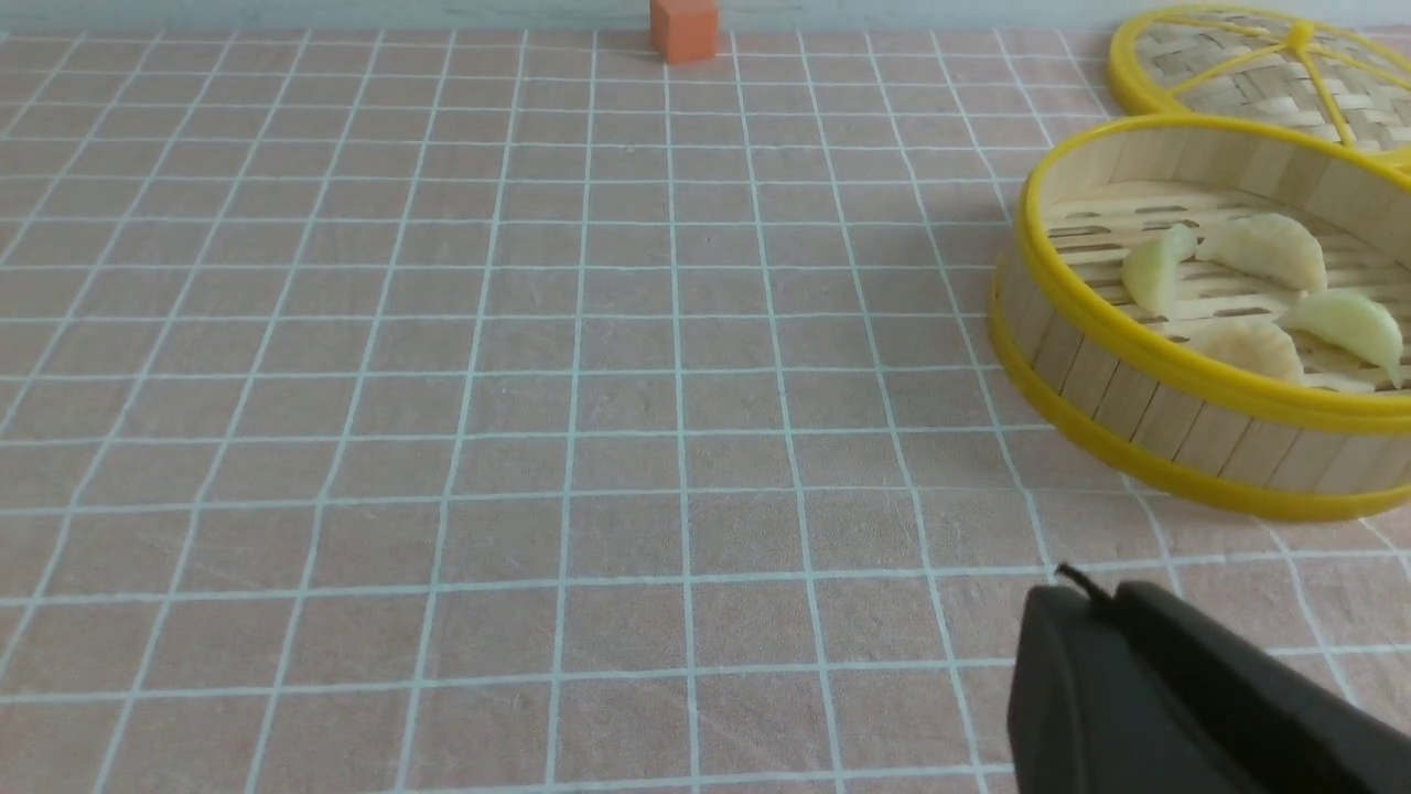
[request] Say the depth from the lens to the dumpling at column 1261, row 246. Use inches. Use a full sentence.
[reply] The camera depth at the dumpling at column 1261, row 246 is 18.8 inches.
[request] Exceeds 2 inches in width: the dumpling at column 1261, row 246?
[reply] no
